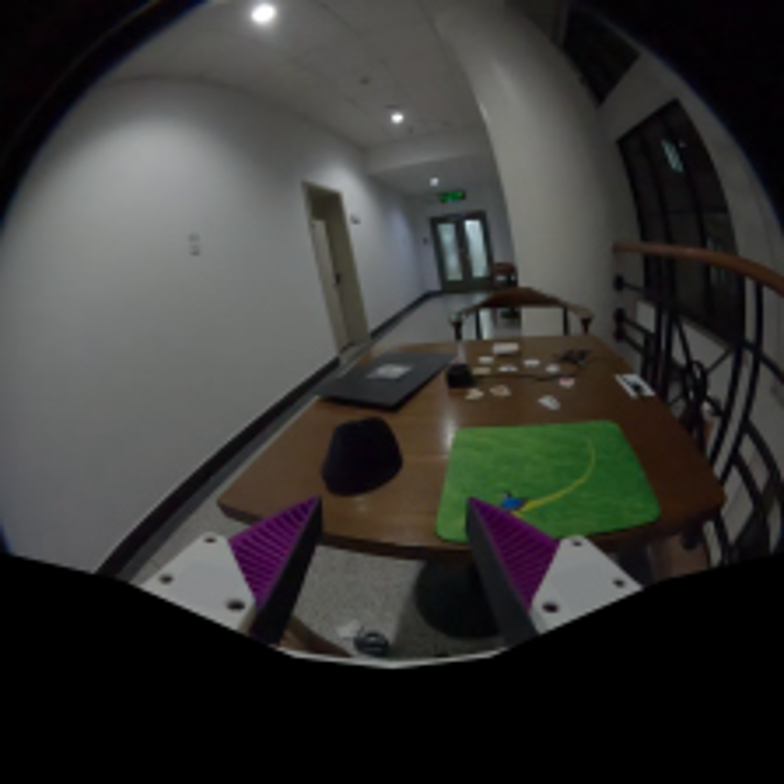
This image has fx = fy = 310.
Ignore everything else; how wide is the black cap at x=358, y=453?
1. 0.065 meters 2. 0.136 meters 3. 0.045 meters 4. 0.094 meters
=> 4.
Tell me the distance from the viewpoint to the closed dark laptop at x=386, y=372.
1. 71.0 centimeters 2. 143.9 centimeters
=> 1.
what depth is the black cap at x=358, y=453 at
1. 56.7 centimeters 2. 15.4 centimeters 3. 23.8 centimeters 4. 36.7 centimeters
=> 4.
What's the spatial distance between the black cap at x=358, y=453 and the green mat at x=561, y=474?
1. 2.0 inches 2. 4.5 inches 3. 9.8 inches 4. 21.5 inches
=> 3.
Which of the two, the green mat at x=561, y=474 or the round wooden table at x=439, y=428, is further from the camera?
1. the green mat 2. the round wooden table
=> 2.
